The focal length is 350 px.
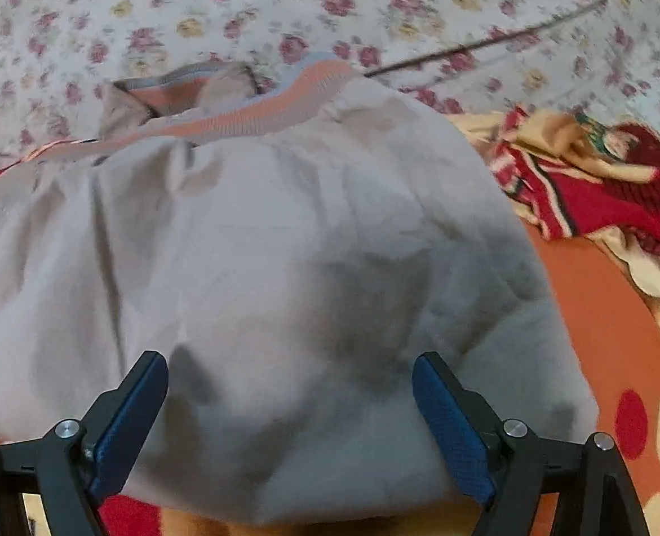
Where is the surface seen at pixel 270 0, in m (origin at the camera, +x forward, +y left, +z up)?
(0.249, 0.046, 0.247)

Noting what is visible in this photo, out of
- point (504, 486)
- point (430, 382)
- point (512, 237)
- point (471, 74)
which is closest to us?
point (504, 486)

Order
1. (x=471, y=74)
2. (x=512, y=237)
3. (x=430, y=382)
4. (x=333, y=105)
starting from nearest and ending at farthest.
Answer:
(x=430, y=382) → (x=512, y=237) → (x=333, y=105) → (x=471, y=74)

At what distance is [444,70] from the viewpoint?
270 mm

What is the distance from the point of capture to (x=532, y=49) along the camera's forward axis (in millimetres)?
245

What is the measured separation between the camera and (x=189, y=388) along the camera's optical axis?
0.114m

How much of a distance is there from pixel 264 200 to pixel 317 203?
0.026 metres

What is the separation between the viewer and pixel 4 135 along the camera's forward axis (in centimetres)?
29.8

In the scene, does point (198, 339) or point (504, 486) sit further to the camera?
point (198, 339)

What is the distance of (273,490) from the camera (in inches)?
3.95

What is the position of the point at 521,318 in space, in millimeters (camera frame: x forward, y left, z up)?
(121, -75, -20)

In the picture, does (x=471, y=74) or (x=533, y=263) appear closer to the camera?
(x=533, y=263)

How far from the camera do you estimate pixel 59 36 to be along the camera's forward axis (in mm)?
250

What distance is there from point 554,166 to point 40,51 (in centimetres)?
56.8

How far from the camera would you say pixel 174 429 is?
0.337 ft

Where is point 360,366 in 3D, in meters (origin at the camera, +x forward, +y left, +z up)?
(0.124, -0.012, -0.036)

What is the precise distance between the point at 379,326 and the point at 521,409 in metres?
0.065

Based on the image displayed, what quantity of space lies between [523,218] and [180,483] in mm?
234

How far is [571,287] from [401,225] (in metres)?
0.115

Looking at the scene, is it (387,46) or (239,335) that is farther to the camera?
(387,46)

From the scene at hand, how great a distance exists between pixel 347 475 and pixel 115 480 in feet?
0.236

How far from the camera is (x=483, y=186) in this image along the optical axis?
14.5 centimetres

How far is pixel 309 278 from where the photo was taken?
0.138m
